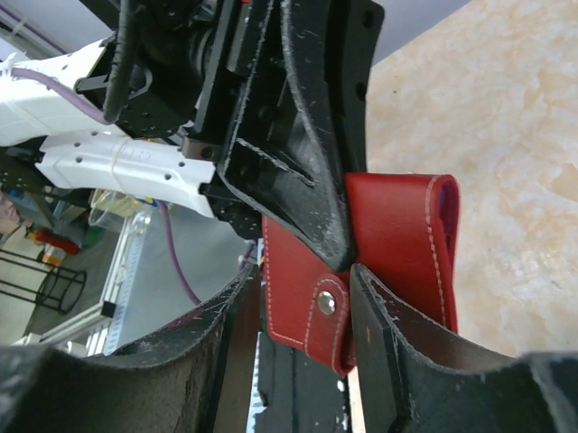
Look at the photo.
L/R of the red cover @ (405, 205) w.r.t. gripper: right
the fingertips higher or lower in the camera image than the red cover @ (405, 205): lower
